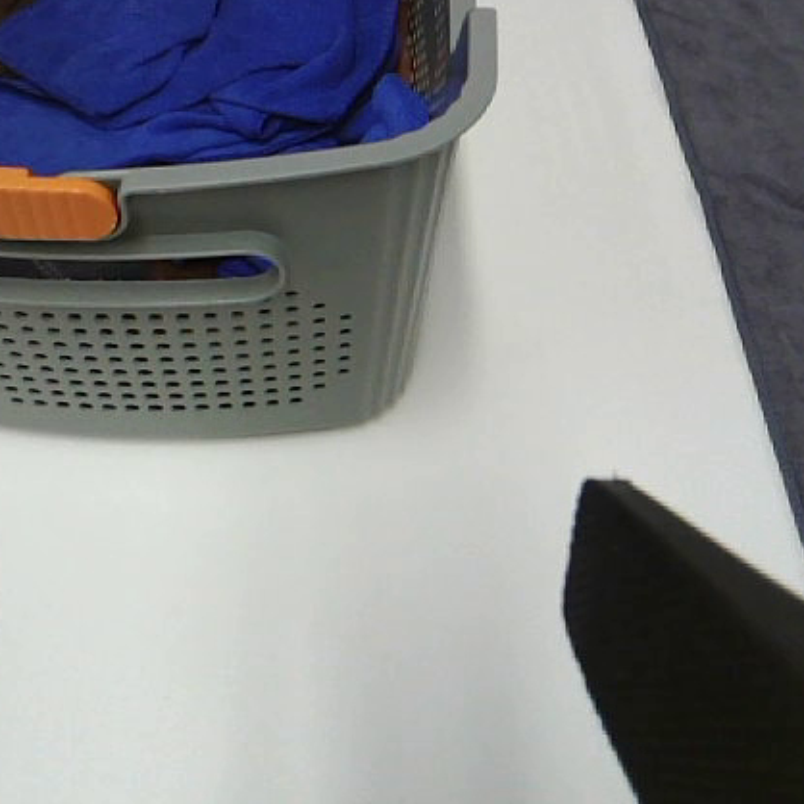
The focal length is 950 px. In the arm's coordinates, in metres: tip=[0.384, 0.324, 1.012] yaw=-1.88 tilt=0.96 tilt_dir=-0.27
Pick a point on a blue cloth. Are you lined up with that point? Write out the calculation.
Blue cloth: pixel (237, 35)
Where the gripper would land if it went straight down: below the picture
Error right in the picture ~ -0.029 m
Error up in the picture ~ 0.366 m
Picture right, in the arm's axes = (cos(yaw), sin(yaw)) = (cos(-1.88), sin(-1.88)) = (-0.304, -0.953)
Picture up, in the arm's axes = (-sin(yaw), cos(yaw)) = (0.953, -0.304)
Move = error right * picture right + error up * picture up = -0.029 * (-0.304, -0.953) + 0.366 * (0.953, -0.304) = (0.358, -0.084) m
Target = tip + move = (0.384, 0.324) + (0.358, -0.084) = (0.742, 0.240) m
Distance to move = sqrt(0.358**2 + (-0.084)**2) = 0.368 m
Lined up (within 0.02 m)? 0.368 >= 0.02, so no
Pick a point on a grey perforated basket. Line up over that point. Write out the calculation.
Grey perforated basket: pixel (306, 343)
Where the gripper would land if it went straight down: below the picture
Error right in the picture ~ 0.004 m
Error up in the picture ~ 0.155 m
Picture right, in the arm's axes = (cos(yaw), sin(yaw)) = (cos(-1.88), sin(-1.88)) = (-0.304, -0.953)
Picture up, in the arm's axes = (-sin(yaw), cos(yaw)) = (0.953, -0.304)
Move = error right * picture right + error up * picture up = 0.004 * (-0.304, -0.953) + 0.155 * (0.953, -0.304) = (0.146, -0.051) m
Target = tip + move = (0.384, 0.324) + (0.146, -0.051) = (0.530, 0.273) m
Distance to move = sqrt(0.146**2 + (-0.051)**2) = 0.155 m
Lined up already (within 0.02 m)? 0.155 >= 0.02, so no
